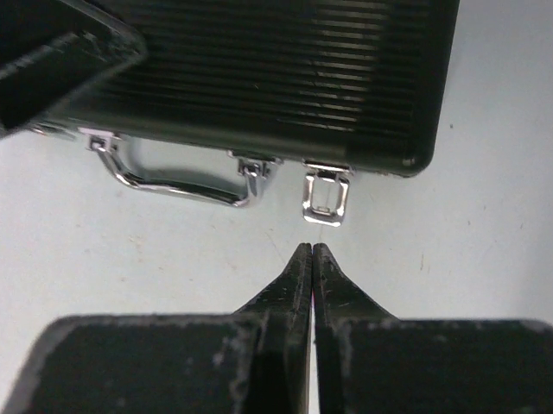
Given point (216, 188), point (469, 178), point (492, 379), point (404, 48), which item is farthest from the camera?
point (216, 188)

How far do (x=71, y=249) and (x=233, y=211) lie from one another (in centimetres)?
13.2

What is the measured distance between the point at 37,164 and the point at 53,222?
4.5cm

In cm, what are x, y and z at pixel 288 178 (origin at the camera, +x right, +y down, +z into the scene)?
(0.8, -1.9, 24.8)

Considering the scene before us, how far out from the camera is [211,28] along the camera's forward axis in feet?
0.62

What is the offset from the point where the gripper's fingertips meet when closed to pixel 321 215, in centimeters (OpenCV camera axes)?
(1.4, -1.3, 8.0)

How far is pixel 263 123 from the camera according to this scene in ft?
0.61

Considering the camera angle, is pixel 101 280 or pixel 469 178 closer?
pixel 469 178

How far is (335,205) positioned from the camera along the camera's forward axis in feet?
0.78

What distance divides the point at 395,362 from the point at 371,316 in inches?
1.87

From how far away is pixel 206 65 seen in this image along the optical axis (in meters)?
0.19

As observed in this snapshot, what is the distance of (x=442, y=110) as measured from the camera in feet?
0.73

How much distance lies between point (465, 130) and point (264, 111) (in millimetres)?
126

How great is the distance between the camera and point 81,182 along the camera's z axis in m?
0.29

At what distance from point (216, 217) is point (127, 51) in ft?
0.39

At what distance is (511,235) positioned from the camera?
213 millimetres

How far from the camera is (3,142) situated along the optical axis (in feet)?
1.00

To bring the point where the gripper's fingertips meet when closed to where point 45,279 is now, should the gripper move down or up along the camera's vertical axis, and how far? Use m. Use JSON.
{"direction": "down", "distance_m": 0.037}

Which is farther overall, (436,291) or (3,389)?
(3,389)

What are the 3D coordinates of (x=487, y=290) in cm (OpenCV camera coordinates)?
(13.1, 5.2, 21.8)

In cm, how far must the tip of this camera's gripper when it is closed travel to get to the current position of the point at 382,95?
8.1

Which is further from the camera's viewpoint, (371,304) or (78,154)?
(78,154)

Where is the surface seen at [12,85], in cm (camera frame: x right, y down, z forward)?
(-9.7, -4.5, 14.7)

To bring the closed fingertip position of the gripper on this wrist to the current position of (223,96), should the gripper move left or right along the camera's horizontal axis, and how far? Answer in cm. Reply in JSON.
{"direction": "left", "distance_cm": 4.0}

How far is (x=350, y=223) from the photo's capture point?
239 mm

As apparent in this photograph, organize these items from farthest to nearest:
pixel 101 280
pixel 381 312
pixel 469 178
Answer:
pixel 101 280 > pixel 469 178 > pixel 381 312

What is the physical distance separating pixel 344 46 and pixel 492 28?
0.11 meters
